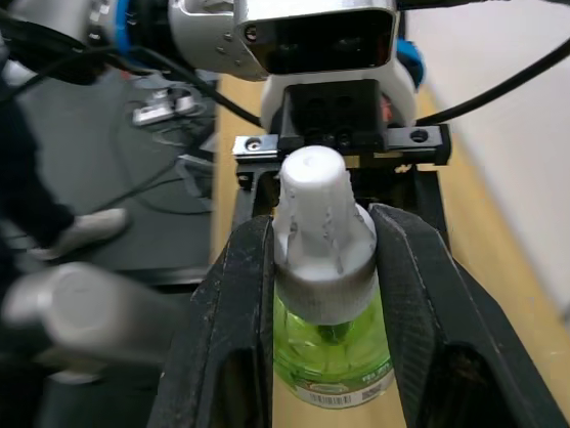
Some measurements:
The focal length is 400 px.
The real width of the white cap @ <325, 279> is roughly 2.3 cm.
The white cap @ <325, 279> lies at roughly 8.7 cm from the camera.
The estimated depth of the green translucent liquid bottle @ <337, 367> from the camera is 10.8 cm.
